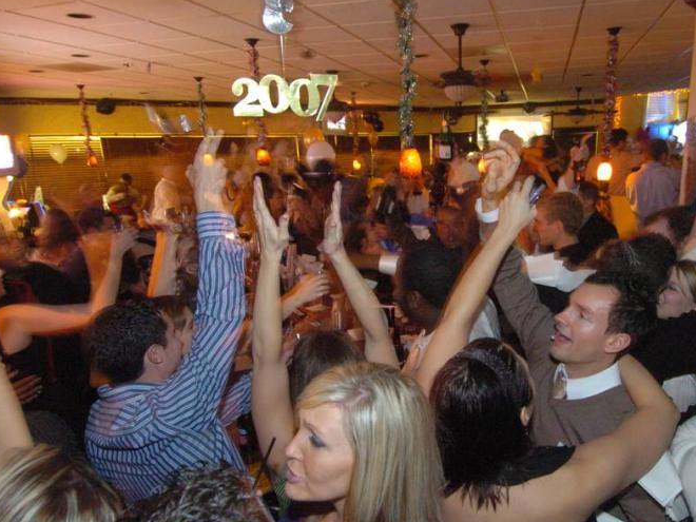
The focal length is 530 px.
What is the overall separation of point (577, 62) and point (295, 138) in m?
7.81

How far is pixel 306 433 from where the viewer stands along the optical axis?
47.4 inches

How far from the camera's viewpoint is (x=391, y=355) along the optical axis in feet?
6.27

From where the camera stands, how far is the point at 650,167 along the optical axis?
17.3ft

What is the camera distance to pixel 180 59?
703 centimetres

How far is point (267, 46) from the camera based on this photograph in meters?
6.26

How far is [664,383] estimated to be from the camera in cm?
194

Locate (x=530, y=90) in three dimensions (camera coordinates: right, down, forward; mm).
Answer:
(4180, -3887, 11807)

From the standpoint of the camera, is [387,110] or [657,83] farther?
[387,110]

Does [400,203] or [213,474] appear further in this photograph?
[400,203]

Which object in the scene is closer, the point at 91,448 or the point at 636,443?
the point at 636,443

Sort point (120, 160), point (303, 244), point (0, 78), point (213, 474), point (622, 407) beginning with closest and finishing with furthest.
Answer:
point (213, 474) → point (622, 407) → point (303, 244) → point (0, 78) → point (120, 160)

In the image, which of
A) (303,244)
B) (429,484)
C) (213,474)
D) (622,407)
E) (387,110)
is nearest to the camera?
(213,474)

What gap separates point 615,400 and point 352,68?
7301 mm

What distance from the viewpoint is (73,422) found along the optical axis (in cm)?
276

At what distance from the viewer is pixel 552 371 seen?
1.79 metres

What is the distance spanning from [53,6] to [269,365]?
423 centimetres

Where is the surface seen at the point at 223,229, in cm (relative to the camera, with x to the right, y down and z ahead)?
(-40, -10, 182)

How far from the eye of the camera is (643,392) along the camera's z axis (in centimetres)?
144

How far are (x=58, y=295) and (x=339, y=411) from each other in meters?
2.40

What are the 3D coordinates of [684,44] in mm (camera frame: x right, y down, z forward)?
(4332, -2785, 6452)

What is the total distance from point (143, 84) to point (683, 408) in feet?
31.1

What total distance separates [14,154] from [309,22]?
19.4 feet
